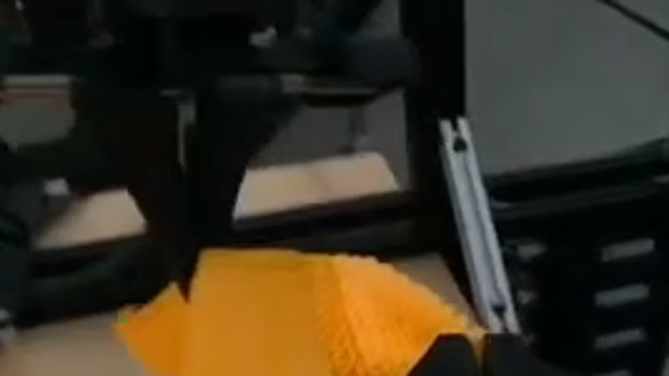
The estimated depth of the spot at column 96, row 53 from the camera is 11.3 in.
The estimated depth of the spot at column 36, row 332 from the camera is 22.4 in.
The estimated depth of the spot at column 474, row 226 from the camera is 21.4 in.
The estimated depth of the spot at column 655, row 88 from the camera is 115.1 in.
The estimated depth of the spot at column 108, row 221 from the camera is 27.2 in.
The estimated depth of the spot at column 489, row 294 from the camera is 20.9 in.
